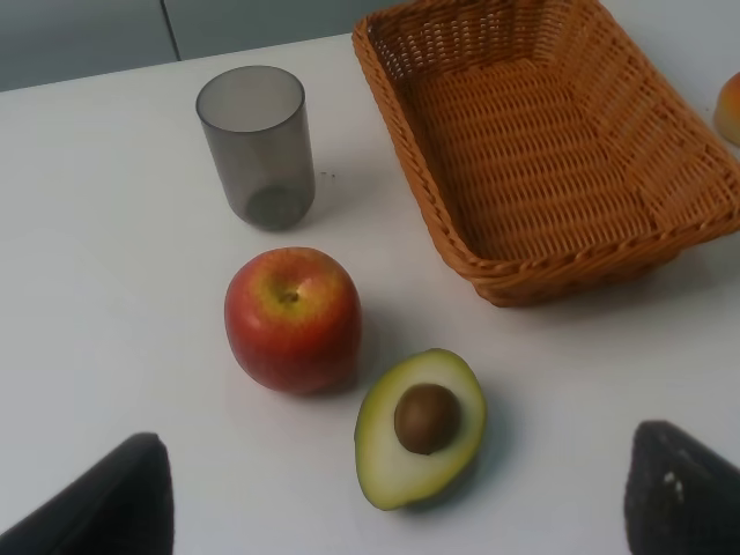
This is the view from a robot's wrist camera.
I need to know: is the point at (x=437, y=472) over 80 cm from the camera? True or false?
false
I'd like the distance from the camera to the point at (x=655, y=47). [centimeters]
63.1 cm
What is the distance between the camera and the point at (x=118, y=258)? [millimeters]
494 mm
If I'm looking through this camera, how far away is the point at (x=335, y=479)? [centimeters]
39.4 cm
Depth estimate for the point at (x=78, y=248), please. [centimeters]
50.1 cm
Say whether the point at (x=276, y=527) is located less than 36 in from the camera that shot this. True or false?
true
